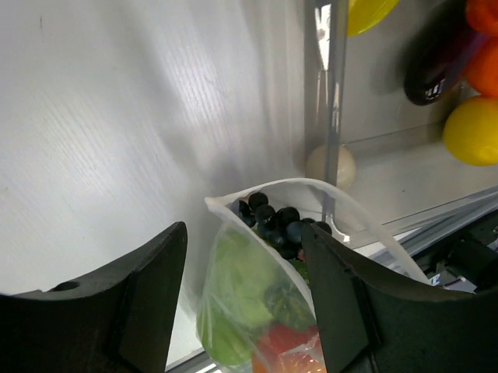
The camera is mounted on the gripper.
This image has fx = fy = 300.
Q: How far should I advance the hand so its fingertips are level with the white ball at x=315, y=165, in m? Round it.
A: 0.13m in the pointing direction.
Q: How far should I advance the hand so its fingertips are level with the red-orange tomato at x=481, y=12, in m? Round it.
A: 0.19m in the pointing direction.
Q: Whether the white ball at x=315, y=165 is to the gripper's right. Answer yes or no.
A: Yes.
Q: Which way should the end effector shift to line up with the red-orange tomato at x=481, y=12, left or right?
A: Confirmed: right.
